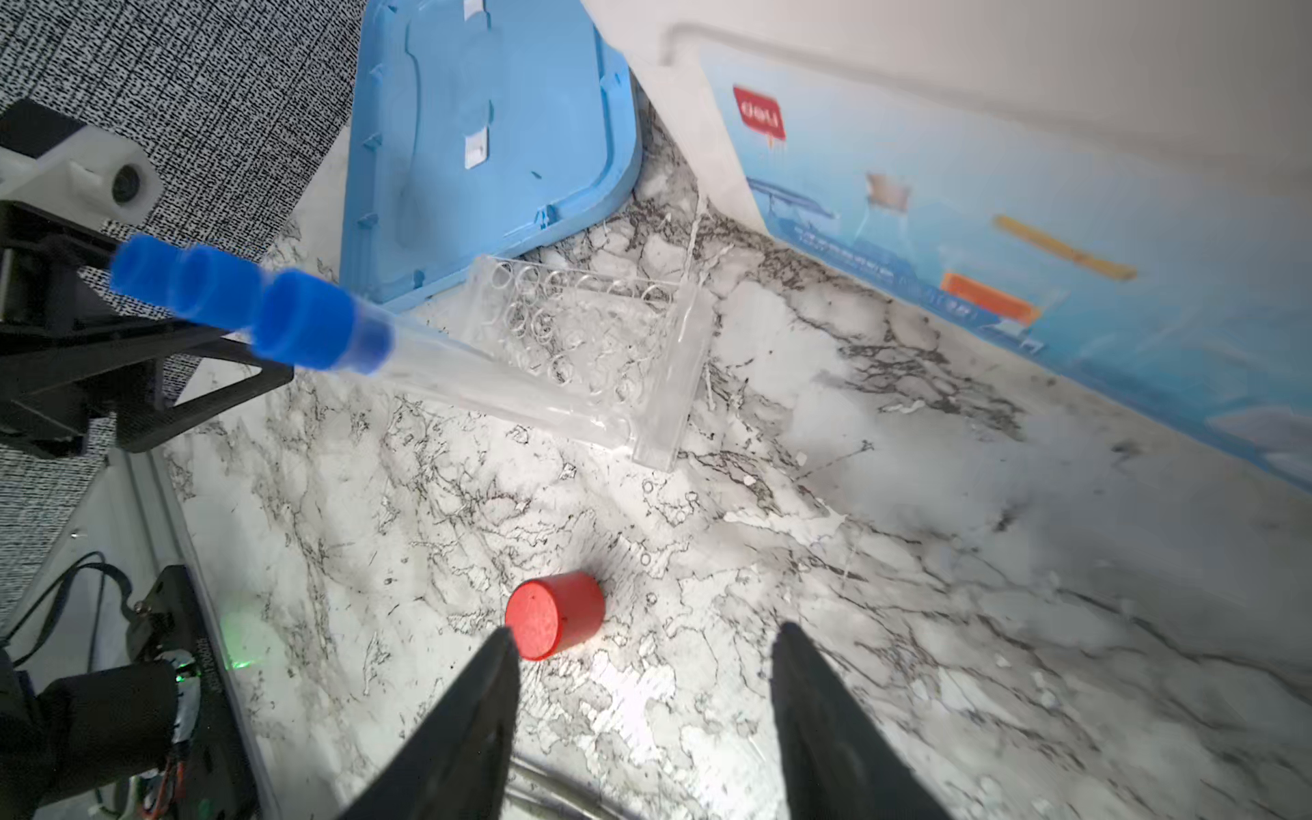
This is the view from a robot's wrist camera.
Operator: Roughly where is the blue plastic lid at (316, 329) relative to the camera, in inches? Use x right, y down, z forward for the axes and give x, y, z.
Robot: (-2.2, -0.4, 3.2)
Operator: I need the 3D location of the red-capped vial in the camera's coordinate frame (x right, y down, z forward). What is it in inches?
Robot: (-1.3, 3.1, 7.3)
